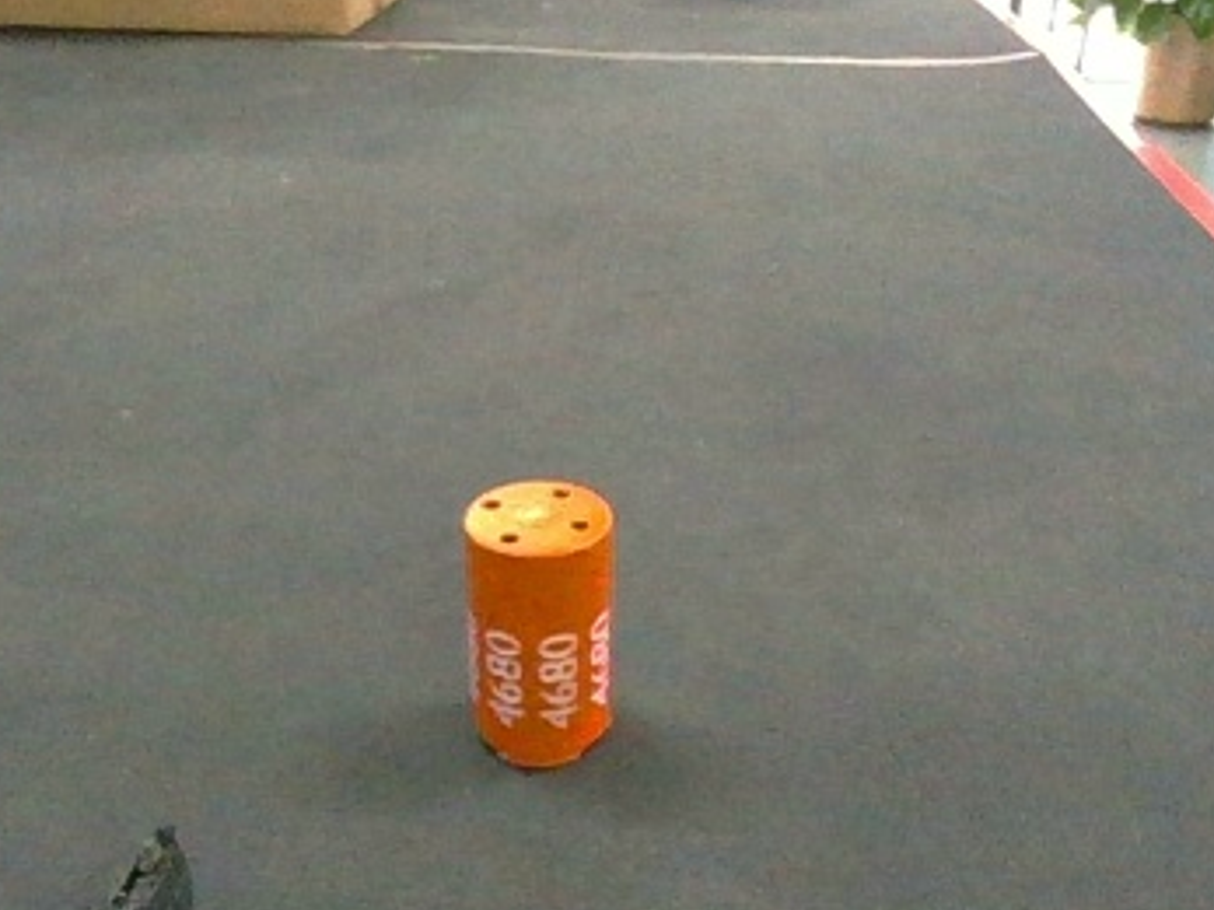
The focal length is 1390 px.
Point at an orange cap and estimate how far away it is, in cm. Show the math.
Location: (537, 537)
Endpoints: (538, 481), (538, 768)
Apparent span = 768 − 481 = 287 px
Real span ≈ 9.1 cm
Depth = focal length × real span / apparent span = 1390 × 9.1 / 287 = 44.1 cm
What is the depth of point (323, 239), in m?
0.912
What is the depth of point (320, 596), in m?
0.534
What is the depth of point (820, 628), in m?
0.518
